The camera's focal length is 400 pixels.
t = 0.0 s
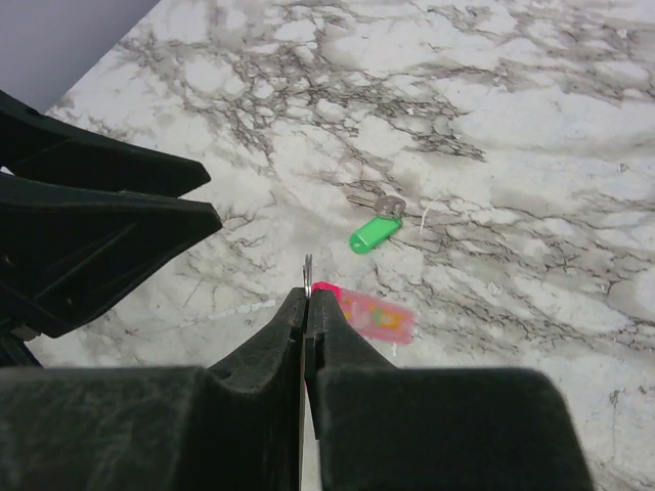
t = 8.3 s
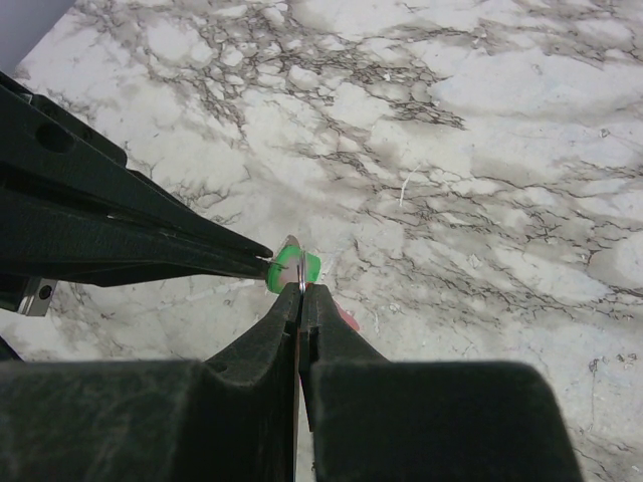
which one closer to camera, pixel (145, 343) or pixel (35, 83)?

Pixel (145, 343)

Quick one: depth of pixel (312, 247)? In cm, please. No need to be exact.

33 cm

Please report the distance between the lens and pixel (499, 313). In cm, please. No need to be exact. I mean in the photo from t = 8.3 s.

28 cm

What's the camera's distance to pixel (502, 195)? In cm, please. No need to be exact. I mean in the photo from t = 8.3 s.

30 cm

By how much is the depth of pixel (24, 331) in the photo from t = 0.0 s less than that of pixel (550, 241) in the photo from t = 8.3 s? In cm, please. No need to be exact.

12 cm

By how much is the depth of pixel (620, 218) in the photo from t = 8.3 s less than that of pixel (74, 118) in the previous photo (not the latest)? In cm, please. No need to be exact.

25 cm

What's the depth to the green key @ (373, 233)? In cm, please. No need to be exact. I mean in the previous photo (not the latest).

34 cm

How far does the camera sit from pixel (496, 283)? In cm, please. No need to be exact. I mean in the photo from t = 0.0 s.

30 cm

